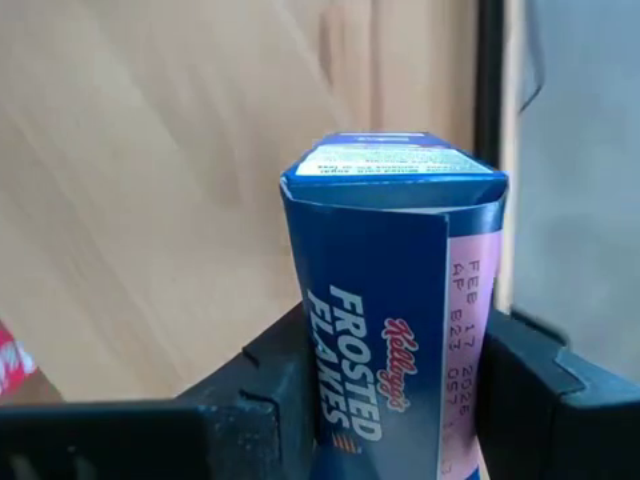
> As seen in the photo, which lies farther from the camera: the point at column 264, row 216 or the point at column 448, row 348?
the point at column 264, row 216
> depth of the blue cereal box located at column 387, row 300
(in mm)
around 70 mm
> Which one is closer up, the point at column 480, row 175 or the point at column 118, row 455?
the point at column 118, row 455
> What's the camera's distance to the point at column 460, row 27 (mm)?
around 372 mm
